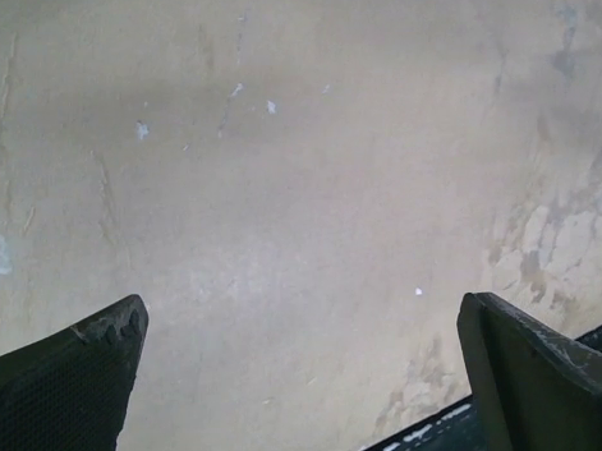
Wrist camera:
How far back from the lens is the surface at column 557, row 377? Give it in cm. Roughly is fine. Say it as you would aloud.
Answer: Nine centimetres
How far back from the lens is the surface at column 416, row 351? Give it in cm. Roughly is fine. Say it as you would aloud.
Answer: Thirty-eight centimetres
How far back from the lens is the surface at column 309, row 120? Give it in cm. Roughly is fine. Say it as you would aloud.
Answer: Thirty-two centimetres
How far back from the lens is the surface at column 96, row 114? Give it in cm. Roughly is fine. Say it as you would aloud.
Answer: Twenty-six centimetres
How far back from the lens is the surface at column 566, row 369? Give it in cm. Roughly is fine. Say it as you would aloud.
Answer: Nine centimetres
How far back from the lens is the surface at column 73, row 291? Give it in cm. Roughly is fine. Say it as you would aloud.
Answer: Twenty-six centimetres
